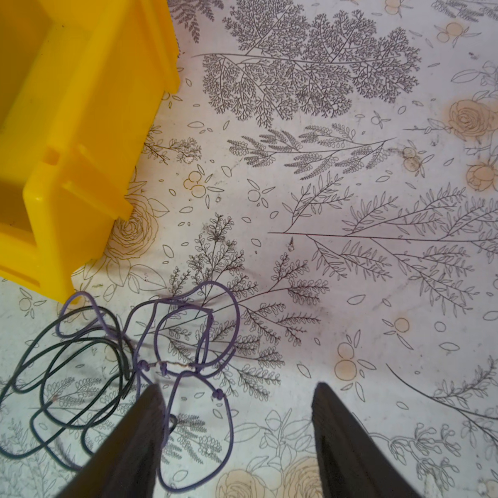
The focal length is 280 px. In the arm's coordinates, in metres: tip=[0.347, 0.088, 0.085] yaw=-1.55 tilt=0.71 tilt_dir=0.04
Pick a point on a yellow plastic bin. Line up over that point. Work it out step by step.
Yellow plastic bin: pixel (3, 99)
Going straight down, the gripper lands at: (241, 367)
Error right in the picture ≈ -0.164 m
Error up in the picture ≈ 0.159 m
Picture right, in the arm's axes = (cos(yaw), sin(yaw)) = (cos(-1.55), sin(-1.55)) = (0.021, -1.000)
Picture up, in the arm's axes = (-sin(yaw), cos(yaw)) = (1.000, 0.021)
Move = error right * picture right + error up * picture up = -0.164 * (0.021, -1.000) + 0.159 * (1.000, 0.021) = (0.156, 0.167) m
Goal = tip + move = (0.347, 0.088) + (0.156, 0.167) = (0.503, 0.255) m
Length of the move = sqrt(0.156^2 + 0.167^2) = 0.229 m
Already lined up (within 0.02 m)? 0.229 >= 0.02, so no
